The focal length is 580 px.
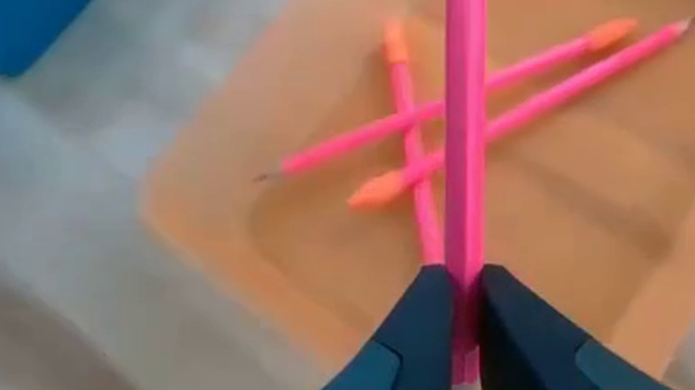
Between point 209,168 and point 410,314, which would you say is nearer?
point 410,314

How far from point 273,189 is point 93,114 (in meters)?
0.12

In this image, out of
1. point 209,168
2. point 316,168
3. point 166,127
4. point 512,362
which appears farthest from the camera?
point 166,127

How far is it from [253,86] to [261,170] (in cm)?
5.0

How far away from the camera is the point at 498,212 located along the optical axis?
10.07 inches

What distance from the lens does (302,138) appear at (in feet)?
0.95

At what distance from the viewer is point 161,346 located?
0.911 feet

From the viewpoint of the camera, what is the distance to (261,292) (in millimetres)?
274

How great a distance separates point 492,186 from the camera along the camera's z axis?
0.26 meters

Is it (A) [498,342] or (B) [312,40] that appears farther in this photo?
(B) [312,40]

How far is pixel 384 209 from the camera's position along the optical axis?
0.27 meters

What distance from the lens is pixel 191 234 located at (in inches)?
10.82

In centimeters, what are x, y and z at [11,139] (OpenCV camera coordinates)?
(-18.0, -3.0, 33.4)

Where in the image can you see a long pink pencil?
[466, 70]

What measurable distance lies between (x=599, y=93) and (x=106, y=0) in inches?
10.97

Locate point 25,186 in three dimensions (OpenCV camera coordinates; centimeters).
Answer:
(-16.7, -0.5, 32.3)

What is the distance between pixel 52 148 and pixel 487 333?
30.1 centimetres

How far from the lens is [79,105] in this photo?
1.085 feet
